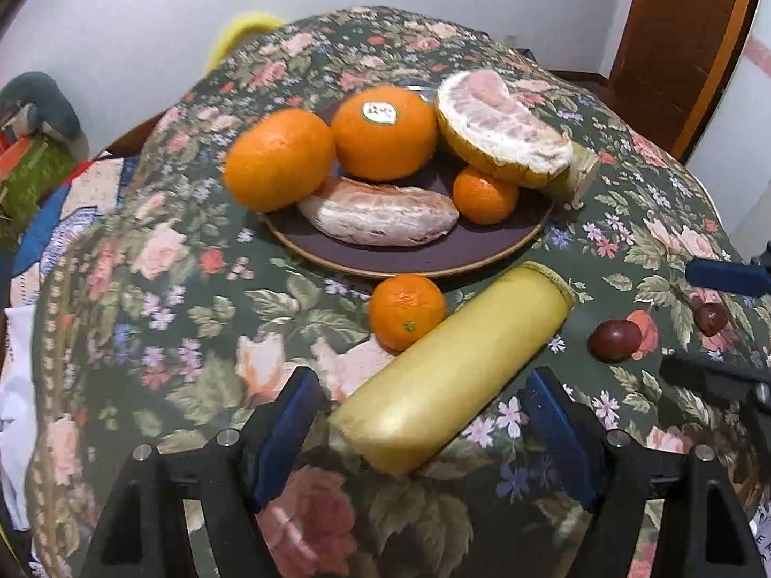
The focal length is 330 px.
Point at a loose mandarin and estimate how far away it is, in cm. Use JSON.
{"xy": [406, 310], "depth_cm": 13.1}
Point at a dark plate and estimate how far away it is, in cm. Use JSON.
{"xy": [424, 261], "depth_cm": 16.5}
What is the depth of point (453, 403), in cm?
10.8
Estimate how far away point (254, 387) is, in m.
0.127
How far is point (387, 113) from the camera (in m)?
0.160
